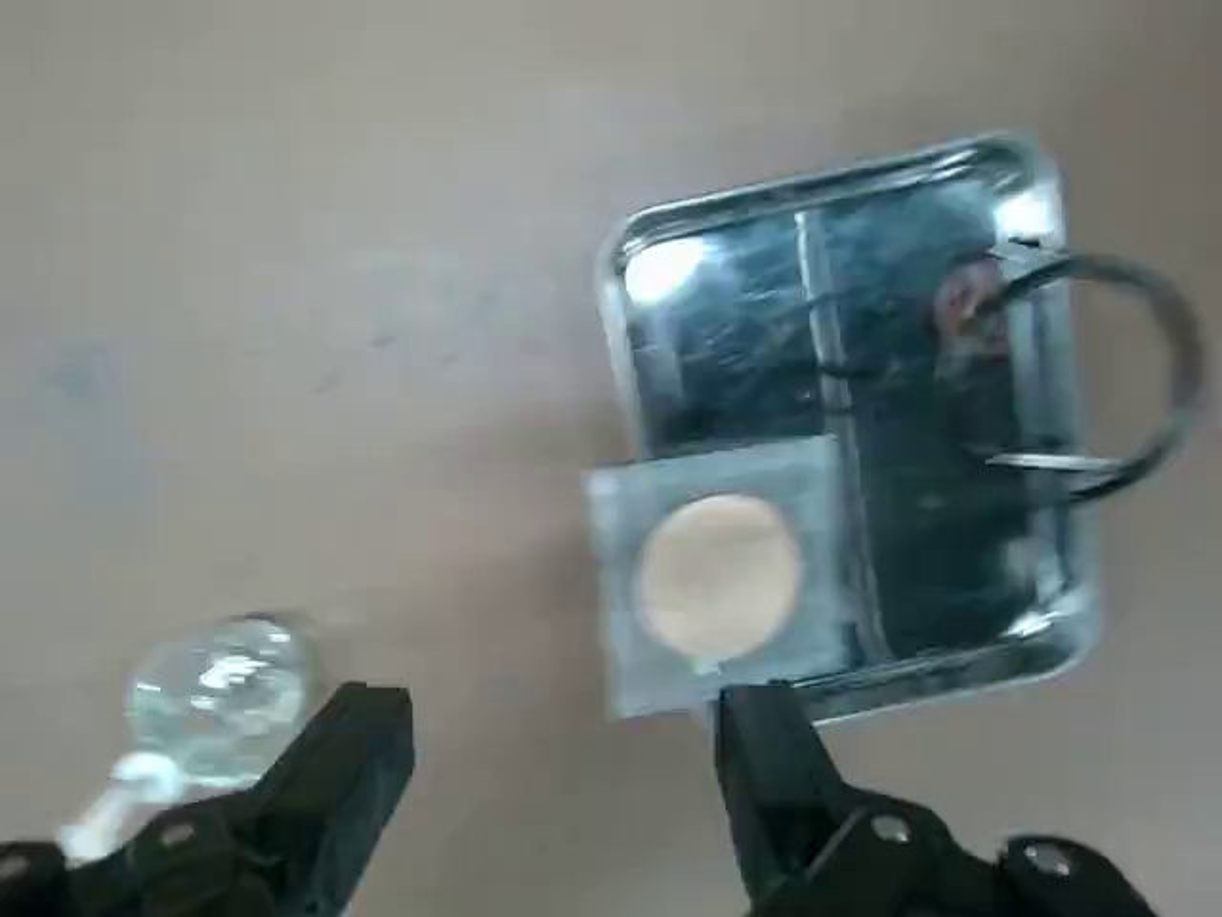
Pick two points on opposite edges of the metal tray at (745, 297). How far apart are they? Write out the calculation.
Actual span ≈ 26.3 cm
Edge pixels: (814, 176), (924, 697)
Span in the image = √((924 - 814)² + (697 - 176)²) = 532 px
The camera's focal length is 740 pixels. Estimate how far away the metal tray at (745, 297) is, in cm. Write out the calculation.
Distance = focal length × actual span / span in the image = 740 × 26.3 / 532 = 36.6 cm
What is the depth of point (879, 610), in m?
0.382
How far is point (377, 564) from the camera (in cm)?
37.8
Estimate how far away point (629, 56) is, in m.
0.335
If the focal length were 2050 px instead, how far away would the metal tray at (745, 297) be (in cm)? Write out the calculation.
Distance = focal length × actual span / span in the image = 2050 × 26.3 / 532 = 101.3 cm
